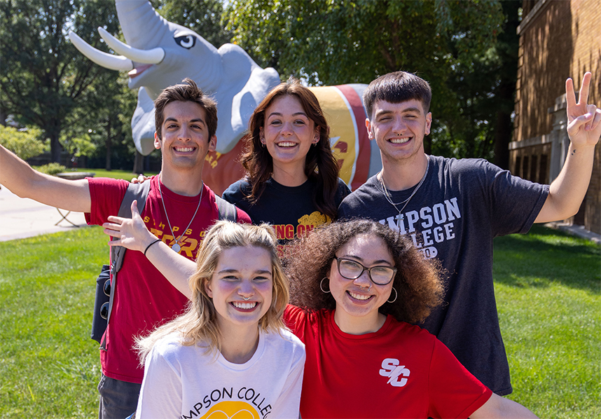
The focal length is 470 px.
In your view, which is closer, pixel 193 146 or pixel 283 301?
pixel 283 301

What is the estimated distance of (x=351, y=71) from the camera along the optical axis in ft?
33.1

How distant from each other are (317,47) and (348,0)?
1087 mm

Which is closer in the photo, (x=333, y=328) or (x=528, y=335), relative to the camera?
(x=333, y=328)

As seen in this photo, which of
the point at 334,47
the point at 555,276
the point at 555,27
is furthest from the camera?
the point at 555,27

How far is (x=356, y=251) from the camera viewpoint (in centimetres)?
173

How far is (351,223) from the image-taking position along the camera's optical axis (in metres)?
1.83

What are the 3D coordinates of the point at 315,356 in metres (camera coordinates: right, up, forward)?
(0.05, -0.53, 1.70)

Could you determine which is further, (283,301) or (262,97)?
(262,97)

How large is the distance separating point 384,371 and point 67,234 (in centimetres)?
963

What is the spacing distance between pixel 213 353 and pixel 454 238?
106 centimetres

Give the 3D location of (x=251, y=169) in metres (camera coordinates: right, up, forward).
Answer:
(-0.27, 0.22, 2.55)

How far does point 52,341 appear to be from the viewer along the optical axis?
4359mm

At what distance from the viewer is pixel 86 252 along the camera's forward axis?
8.05m

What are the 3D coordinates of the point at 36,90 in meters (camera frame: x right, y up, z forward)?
(-16.89, 7.60, 29.98)

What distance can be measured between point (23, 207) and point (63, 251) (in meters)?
6.74

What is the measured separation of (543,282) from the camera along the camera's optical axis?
264 inches

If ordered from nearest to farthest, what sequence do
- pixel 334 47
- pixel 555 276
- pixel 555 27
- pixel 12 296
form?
pixel 12 296, pixel 555 276, pixel 334 47, pixel 555 27

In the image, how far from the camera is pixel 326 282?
1896 millimetres

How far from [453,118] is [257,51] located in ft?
20.1

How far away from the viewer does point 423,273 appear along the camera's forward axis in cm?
180

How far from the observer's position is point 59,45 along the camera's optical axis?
29.9 m

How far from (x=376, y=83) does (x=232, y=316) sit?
1217mm
